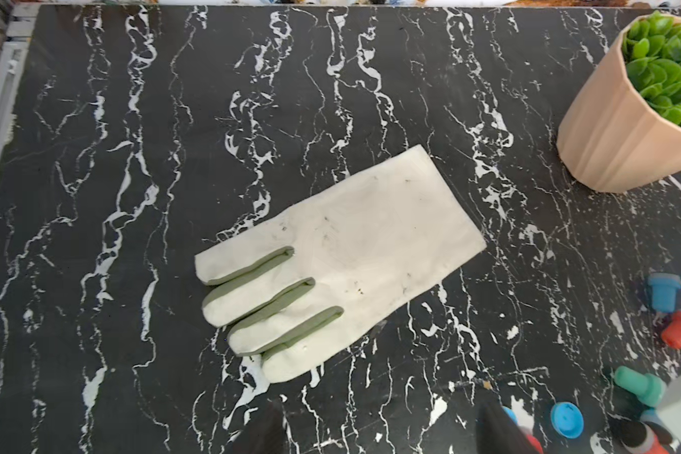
Input: Packing a shelf left to right in the order shown in the photo, does the white glove go in after or before the green succulent?
Output: before
Input: Suppose the picture is spun 180°: on which side of the green succulent does the white glove land, left or right?
Output: right
Input: Suppose a sheet of paper hides the photo's right half. Would most of the beige pot at pixel (634, 141) be hidden?
Output: yes
